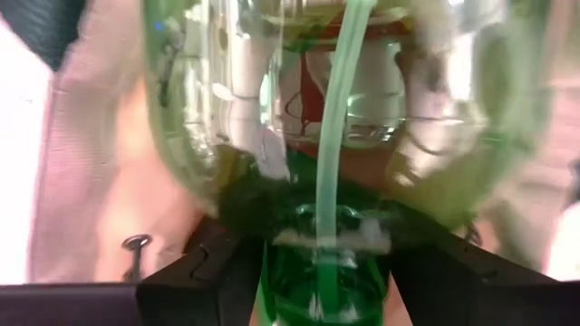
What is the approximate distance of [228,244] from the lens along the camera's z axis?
0.075 meters

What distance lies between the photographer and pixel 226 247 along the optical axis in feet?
0.241

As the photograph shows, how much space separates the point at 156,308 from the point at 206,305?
17 mm

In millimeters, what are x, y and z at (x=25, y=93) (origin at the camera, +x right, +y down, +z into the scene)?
(-193, -52, 210)

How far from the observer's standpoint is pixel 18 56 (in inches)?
8.08

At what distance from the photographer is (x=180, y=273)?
0.061 meters

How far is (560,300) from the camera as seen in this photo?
4.2 cm

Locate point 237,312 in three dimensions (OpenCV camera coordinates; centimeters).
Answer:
(-1.4, 3.7, 7.4)

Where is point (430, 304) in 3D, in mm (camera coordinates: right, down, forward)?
(35, 36, 75)

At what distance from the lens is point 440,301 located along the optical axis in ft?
0.229

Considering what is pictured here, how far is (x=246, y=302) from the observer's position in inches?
3.19

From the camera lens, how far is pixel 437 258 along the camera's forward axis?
0.070 meters

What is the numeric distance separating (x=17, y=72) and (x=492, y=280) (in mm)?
294

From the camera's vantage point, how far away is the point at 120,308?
36 mm
